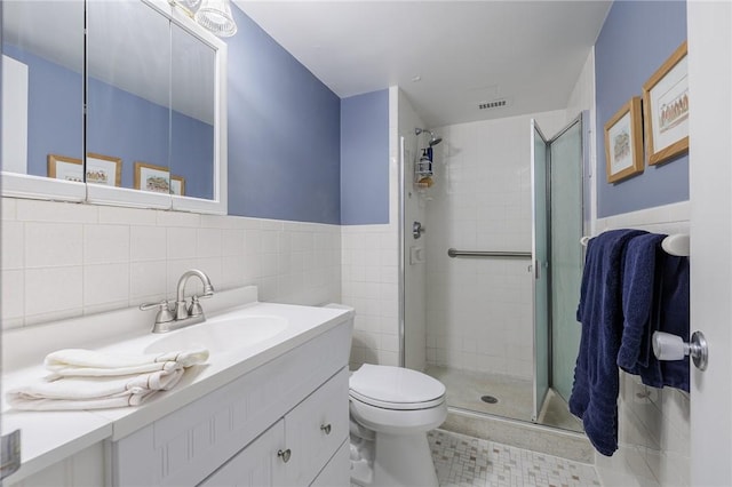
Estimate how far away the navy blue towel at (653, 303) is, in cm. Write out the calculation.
Edges: (653, 234), (653, 386)
Real size ≈ 37.6 cm
Apparent size = 386 − 234 = 152 px
Focal length ≈ 340 px
Distance = focal length × real size / apparent size = 340 × 37.6 / 152 = 84.1 cm
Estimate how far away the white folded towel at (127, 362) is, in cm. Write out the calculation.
Edges: (44, 363), (204, 363)
Real size ≈ 31.2 cm
Apparent size = 204 − 44 = 160 px
Distance = focal length × real size / apparent size = 340 × 31.2 / 160 = 66.3 cm
